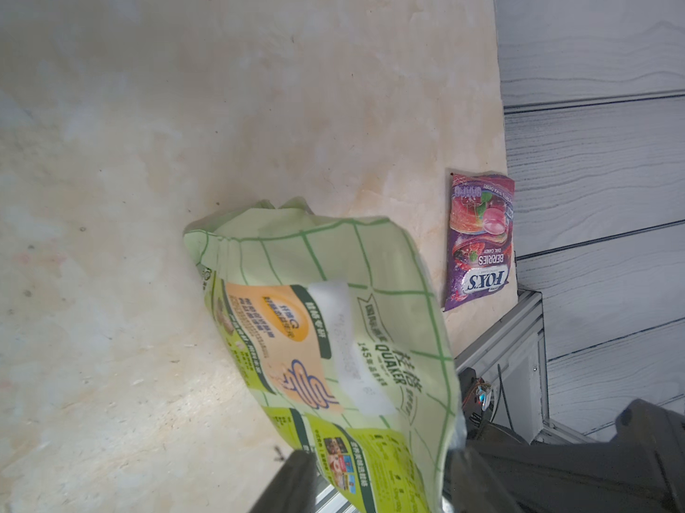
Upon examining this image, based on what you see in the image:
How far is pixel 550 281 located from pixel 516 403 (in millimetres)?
205

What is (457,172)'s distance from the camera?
381 mm

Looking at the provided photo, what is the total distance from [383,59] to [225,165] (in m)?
0.180

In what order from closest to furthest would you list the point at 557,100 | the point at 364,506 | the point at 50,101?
the point at 364,506
the point at 50,101
the point at 557,100

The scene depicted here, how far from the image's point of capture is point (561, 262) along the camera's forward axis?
1.573ft

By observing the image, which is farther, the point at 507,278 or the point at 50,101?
the point at 507,278

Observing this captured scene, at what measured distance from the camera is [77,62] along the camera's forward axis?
20.6 cm

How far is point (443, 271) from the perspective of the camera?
1.267 feet

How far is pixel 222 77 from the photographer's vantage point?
244 millimetres

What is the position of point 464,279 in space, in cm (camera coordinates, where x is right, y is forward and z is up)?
(15.3, 38.0, -2.8)

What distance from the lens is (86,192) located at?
0.212 m

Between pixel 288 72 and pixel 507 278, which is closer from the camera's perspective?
pixel 288 72

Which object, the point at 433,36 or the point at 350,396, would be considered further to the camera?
the point at 433,36

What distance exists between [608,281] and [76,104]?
61.5 centimetres

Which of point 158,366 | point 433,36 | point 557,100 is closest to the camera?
point 158,366

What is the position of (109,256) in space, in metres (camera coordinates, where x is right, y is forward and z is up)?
(-0.149, 0.220, -0.001)

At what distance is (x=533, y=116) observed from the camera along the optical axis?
43.9 cm

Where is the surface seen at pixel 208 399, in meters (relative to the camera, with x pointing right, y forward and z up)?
(-0.107, 0.260, -0.109)

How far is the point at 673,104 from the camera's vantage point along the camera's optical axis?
32.9 cm

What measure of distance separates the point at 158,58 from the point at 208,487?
30.4 cm

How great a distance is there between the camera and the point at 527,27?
1.339 ft

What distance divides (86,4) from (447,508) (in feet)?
0.986

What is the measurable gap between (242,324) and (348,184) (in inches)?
7.02
